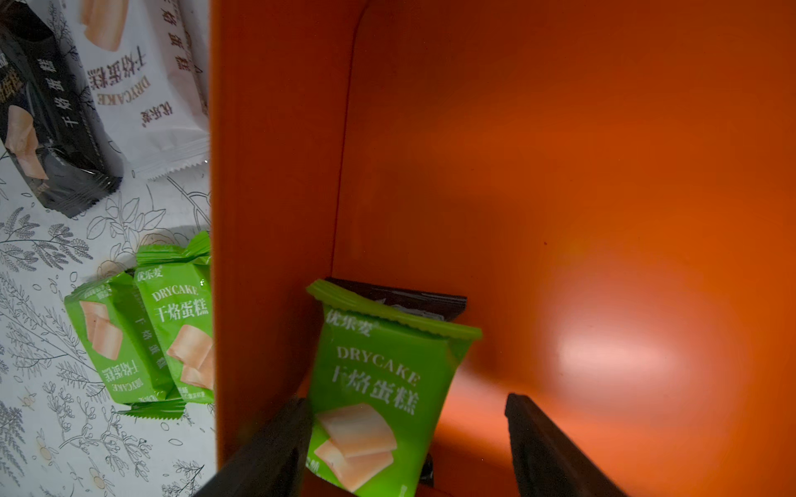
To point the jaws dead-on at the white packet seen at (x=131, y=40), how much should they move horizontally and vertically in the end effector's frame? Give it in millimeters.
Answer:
left 103; up 107
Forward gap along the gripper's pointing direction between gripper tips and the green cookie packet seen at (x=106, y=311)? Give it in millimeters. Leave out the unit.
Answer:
52
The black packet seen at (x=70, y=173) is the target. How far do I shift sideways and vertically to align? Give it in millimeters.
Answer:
left 157; up 59
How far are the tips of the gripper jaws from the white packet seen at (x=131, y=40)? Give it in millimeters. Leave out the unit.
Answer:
163
